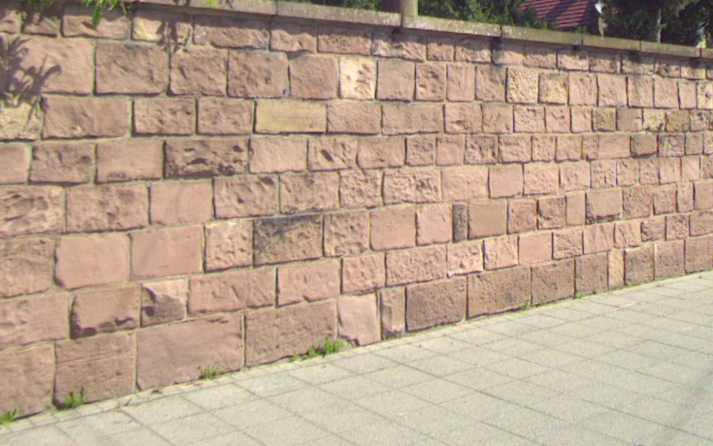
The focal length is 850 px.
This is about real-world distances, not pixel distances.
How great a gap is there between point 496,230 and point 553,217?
2.02 ft

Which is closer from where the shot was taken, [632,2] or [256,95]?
[256,95]

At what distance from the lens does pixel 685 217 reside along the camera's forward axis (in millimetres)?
7322

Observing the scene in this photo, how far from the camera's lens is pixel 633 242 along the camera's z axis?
6.87 metres

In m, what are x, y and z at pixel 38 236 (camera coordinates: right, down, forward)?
(-1.44, 0.05, 4.00)

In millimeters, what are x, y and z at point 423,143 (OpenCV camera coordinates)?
(433, -488, 5408)

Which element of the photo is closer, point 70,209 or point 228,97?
point 70,209

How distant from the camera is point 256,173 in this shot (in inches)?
186

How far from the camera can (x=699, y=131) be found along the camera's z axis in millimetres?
7386

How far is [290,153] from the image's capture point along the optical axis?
15.8ft

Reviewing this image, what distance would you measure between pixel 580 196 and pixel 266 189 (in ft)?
9.07

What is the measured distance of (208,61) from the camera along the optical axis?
4.47 m

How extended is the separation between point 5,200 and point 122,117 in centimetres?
64

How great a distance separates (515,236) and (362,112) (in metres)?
1.55

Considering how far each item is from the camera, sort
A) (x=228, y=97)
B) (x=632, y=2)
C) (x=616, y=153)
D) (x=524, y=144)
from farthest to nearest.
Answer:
(x=632, y=2) → (x=616, y=153) → (x=524, y=144) → (x=228, y=97)

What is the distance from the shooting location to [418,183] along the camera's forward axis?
5432 millimetres

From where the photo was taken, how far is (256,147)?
4690 mm

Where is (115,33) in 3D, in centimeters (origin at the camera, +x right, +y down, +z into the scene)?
(-118, -89, 418)

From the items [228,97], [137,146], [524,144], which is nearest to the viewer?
[137,146]

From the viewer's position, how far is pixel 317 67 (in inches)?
192

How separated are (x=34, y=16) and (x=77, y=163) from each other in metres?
0.68

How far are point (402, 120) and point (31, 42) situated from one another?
2256 millimetres

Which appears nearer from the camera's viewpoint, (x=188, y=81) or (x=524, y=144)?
(x=188, y=81)
